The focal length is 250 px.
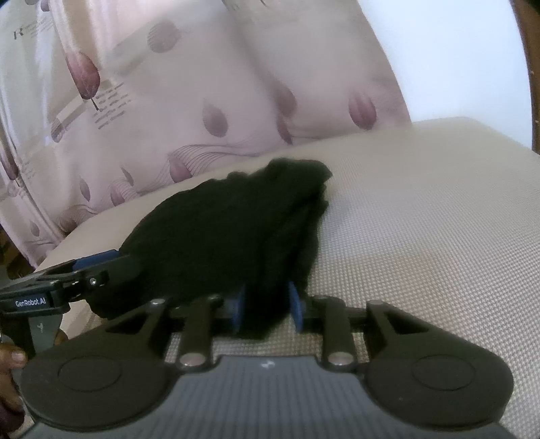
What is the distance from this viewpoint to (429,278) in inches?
5.83

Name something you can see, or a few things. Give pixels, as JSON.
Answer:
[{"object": "garment", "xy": [229, 229]}]

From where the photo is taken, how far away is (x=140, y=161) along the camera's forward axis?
0.581 m

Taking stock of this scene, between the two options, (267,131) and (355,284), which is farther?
(267,131)

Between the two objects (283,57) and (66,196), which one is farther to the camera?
(66,196)

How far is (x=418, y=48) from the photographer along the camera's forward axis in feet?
1.124

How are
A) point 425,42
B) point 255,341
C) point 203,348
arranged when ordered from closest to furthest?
point 203,348, point 255,341, point 425,42

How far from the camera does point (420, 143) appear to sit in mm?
326

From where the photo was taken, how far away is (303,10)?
331mm

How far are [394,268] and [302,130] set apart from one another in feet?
1.239

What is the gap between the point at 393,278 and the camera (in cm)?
16.3

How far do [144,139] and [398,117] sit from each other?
0.581 m

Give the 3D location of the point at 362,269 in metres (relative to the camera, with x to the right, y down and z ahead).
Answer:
(0.074, 0.033, 0.183)

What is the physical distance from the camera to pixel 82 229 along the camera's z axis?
26.14 inches

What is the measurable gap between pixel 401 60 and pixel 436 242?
41.3 centimetres

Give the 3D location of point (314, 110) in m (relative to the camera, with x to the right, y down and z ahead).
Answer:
(0.091, -0.220, 0.442)

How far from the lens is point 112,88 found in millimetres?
457

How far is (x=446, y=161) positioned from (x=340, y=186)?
15.1 centimetres
